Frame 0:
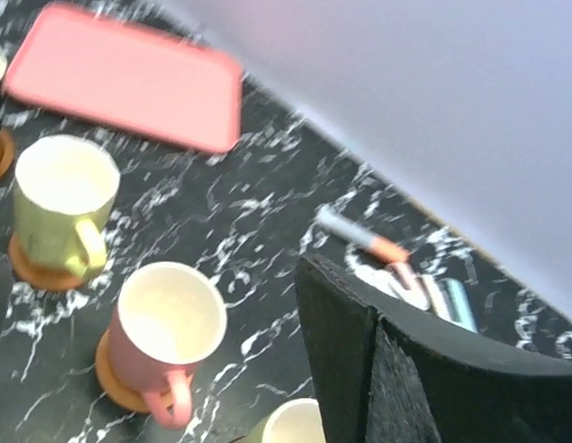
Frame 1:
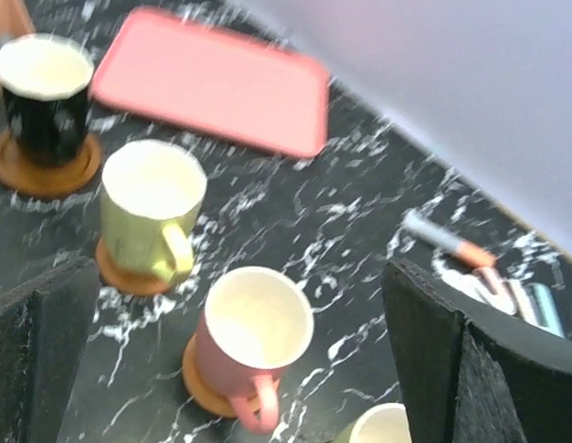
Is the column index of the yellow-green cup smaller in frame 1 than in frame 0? no
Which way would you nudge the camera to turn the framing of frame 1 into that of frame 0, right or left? right
